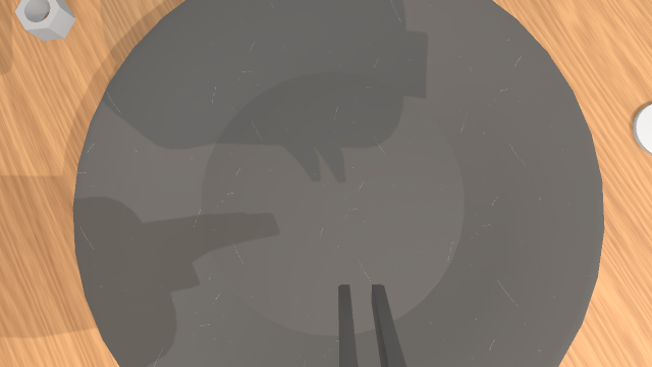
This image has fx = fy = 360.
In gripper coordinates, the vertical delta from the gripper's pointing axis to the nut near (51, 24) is 74 millimetres up.
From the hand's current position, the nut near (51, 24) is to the left.
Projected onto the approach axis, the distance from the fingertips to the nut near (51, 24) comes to 97 millimetres.
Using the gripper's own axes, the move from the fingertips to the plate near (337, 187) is 5 millimetres to the left, 9 millimetres up and 56 millimetres forward.
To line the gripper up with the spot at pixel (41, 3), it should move 148 millimetres to the left and 83 millimetres up.
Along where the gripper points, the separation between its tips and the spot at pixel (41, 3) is 107 millimetres.
